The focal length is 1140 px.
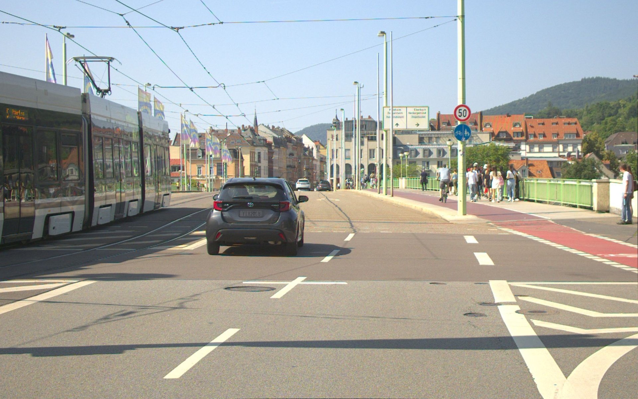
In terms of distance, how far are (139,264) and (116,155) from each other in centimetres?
1289

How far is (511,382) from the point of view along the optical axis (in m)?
8.59

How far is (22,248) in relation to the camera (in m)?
23.1

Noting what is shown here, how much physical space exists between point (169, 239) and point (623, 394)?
1851cm

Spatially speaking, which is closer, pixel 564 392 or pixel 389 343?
pixel 564 392

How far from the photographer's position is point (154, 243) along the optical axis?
80.5ft

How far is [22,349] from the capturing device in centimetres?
988

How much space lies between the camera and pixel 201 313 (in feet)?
41.4

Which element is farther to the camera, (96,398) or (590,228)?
(590,228)

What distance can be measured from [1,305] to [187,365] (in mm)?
4896

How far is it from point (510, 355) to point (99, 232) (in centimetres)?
1953

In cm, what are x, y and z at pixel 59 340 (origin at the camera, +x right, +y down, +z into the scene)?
(-237, 133, 1045)

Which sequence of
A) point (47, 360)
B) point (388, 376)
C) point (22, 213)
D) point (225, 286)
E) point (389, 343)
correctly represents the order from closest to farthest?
point (388, 376)
point (47, 360)
point (389, 343)
point (225, 286)
point (22, 213)

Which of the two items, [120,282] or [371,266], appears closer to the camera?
[120,282]

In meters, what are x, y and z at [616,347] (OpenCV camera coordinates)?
(2.71, 1.37, 10.31)

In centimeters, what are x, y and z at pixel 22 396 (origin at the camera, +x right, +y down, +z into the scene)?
(-202, 137, 782)

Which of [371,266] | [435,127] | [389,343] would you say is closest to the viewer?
[389,343]

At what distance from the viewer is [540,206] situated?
141ft

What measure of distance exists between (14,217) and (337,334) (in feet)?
42.7

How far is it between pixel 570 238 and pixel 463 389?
20428 millimetres

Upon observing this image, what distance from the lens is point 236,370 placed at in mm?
9065

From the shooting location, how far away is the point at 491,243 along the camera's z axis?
25369 millimetres

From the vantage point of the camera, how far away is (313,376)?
8.68 metres
